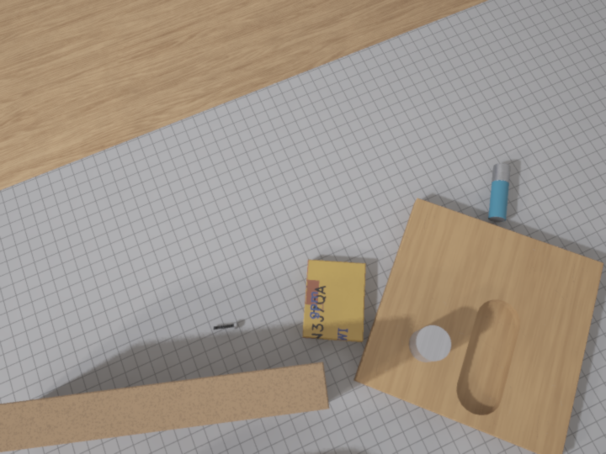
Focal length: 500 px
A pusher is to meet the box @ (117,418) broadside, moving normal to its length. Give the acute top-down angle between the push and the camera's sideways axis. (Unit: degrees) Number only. 85
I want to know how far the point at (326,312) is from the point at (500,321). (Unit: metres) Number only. 0.140
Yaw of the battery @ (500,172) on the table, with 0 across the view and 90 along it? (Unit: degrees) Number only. 79
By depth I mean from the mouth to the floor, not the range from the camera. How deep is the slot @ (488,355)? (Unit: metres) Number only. 0.010
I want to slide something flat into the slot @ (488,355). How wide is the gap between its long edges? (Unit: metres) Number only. 0.034
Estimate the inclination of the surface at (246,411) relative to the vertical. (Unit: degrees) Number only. 90
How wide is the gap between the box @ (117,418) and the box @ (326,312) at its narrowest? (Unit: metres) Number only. 0.020
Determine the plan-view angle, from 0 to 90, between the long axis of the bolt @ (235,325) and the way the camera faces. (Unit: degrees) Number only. 85
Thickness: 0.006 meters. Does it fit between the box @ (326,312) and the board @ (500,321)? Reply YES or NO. NO
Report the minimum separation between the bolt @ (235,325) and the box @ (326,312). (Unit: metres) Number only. 0.053
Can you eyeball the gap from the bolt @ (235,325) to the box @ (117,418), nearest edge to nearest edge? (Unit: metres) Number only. 0.036
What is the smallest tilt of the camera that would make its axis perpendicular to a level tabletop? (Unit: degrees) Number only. 17
